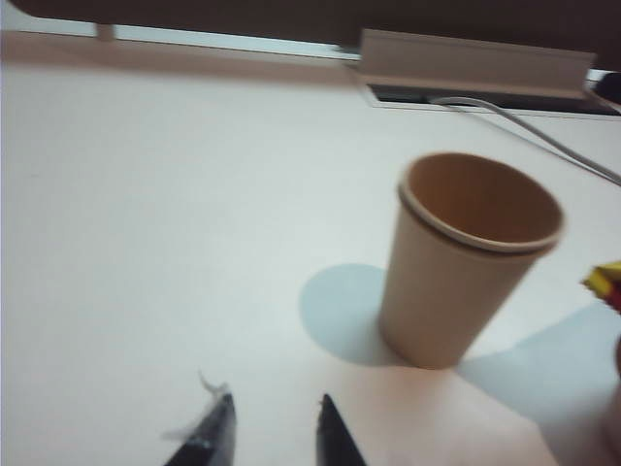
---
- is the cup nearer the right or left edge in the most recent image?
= right
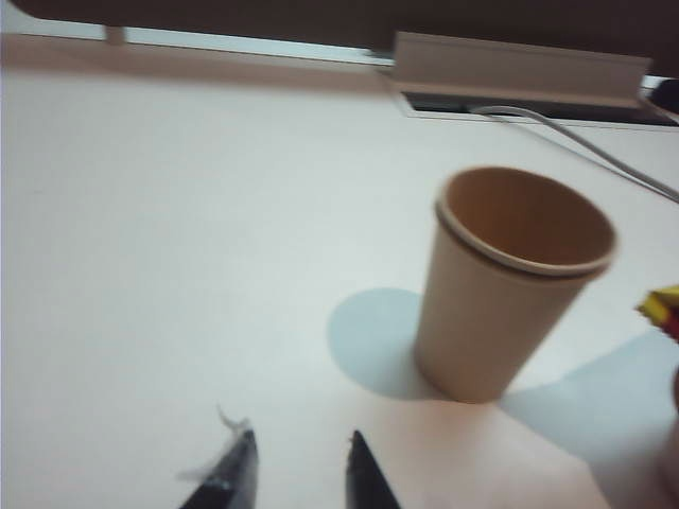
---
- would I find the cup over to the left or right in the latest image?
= right
